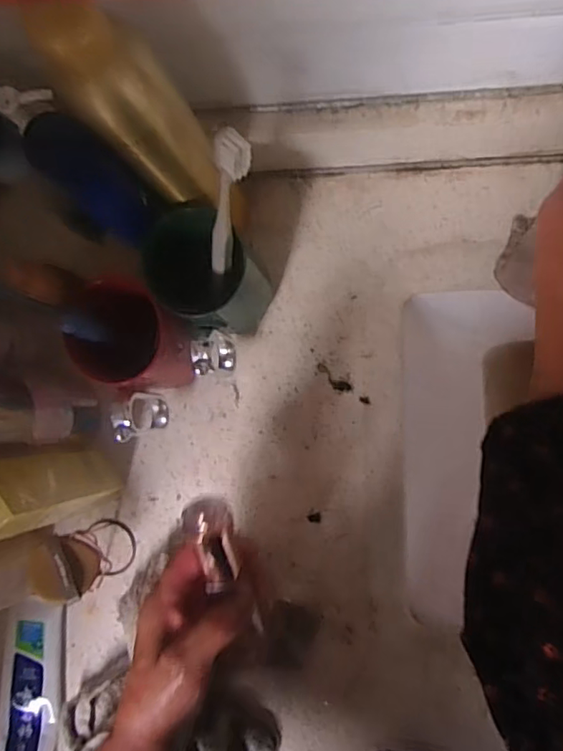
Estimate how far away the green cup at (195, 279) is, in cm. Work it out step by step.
Edges: (157, 221), (255, 333)
Real size: about 11.5 cm
Size in pixels = sqrt((255 - 157)^2 + (333 - 221)^2) = 149 px
Focal length: about 560 px
Depth = focal length * real size / size in pixels = 560 * 11.5 / 149 = 43.2 cm
